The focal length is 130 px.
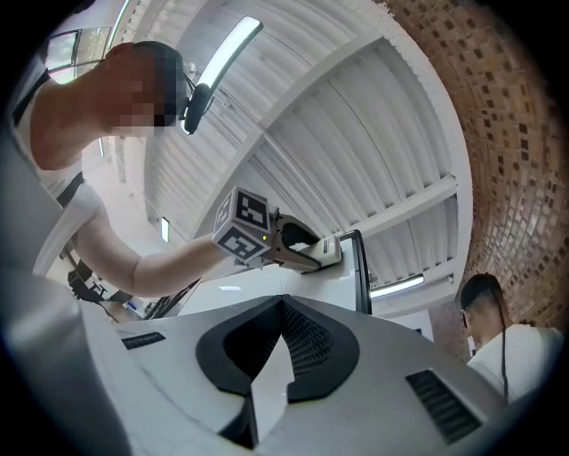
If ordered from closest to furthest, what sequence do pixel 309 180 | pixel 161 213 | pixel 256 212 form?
pixel 256 212 → pixel 309 180 → pixel 161 213

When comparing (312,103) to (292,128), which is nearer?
(312,103)

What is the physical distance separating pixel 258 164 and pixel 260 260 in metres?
1.607

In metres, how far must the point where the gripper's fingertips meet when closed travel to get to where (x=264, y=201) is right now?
0.140

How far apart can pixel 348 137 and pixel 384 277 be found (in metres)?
2.485

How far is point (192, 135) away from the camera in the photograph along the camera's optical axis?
154.7 cm

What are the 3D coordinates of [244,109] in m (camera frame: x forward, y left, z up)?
(1.167, 0.400, 1.259)

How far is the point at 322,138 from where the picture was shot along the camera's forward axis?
1.196 metres

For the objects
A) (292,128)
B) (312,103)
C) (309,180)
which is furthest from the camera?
(309,180)

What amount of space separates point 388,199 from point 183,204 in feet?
11.887

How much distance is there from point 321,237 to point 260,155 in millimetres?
1421

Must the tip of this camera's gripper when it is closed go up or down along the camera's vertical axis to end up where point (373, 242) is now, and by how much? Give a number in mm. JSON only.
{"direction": "down", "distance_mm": 202}

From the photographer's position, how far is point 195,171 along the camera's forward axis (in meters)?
1.920

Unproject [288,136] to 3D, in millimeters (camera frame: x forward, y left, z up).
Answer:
(1275, -73, 946)

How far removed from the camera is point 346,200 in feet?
4.991

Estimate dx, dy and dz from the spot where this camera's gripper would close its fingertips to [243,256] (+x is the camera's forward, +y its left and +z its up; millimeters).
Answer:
(92, 52, 6)

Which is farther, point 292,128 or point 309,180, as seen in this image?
point 309,180

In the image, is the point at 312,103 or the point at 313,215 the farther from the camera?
the point at 313,215

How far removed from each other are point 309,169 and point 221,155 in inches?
47.55

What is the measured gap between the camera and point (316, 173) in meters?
1.436

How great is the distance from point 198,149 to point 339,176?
199.5 centimetres

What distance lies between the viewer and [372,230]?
145.8 cm

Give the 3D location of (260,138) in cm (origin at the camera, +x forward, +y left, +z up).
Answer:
(121.0, 21.9, 88.1)

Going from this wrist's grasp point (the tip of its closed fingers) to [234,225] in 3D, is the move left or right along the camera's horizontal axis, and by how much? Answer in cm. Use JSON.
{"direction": "left", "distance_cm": 5.0}

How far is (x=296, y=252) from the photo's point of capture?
0.239 m

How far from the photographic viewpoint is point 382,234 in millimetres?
1629

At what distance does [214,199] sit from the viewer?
73.48 inches
